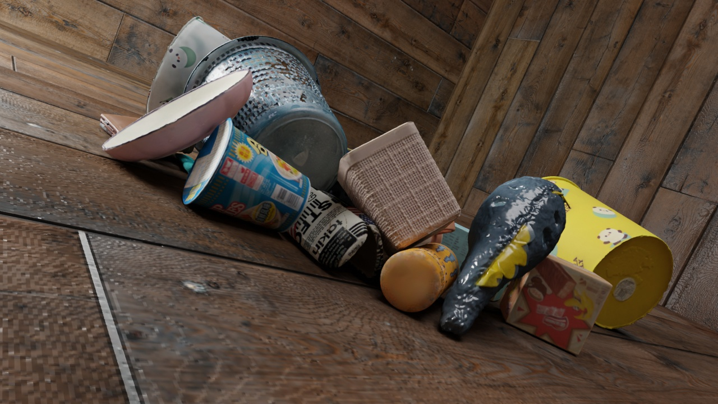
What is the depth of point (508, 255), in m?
0.551
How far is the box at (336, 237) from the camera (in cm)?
57.6
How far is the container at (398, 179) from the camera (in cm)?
55.5
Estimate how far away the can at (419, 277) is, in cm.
54.2
